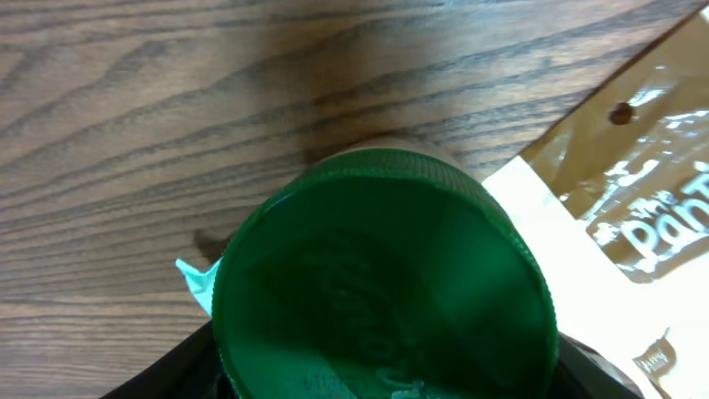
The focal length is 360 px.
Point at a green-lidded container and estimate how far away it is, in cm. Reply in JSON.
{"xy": [382, 299], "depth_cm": 6.9}
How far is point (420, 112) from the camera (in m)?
0.138
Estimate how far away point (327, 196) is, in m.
0.066
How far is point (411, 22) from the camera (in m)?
0.125
